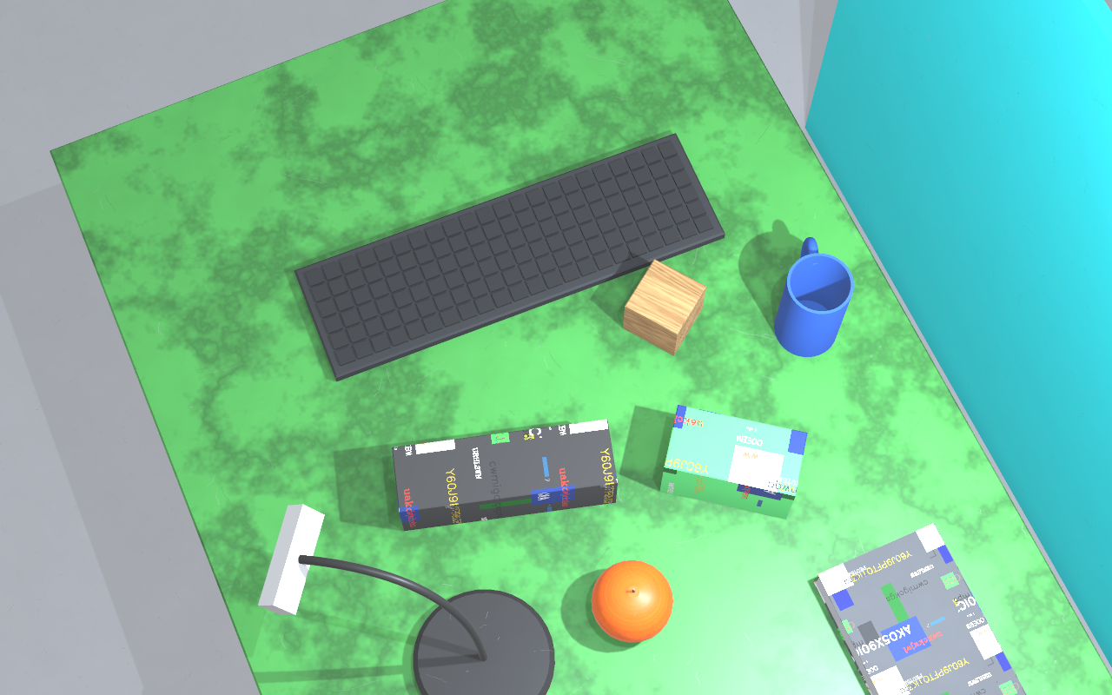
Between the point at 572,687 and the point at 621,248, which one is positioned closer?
the point at 572,687

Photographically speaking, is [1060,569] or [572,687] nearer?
[572,687]

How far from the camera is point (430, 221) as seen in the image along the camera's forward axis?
1.919m

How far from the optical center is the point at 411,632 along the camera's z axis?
175.2cm

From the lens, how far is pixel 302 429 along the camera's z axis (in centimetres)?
183.1

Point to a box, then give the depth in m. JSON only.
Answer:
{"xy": [505, 474], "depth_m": 1.744}

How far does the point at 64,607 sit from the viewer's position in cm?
249.9

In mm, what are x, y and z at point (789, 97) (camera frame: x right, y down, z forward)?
(362, -387, 2802)

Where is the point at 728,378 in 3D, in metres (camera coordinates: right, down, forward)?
(0.177, 0.032, 1.852)

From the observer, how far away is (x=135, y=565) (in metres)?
2.521

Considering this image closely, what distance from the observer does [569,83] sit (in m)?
1.982

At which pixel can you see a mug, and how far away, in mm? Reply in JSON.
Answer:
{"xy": [814, 292], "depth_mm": 1859}

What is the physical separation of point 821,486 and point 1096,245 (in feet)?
1.555

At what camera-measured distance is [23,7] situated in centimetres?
286.4

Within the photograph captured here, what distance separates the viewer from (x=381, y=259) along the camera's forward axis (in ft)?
6.180

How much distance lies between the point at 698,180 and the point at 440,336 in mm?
324

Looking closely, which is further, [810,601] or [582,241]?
[582,241]

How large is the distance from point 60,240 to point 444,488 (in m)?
1.199

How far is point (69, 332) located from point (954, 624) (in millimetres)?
1465
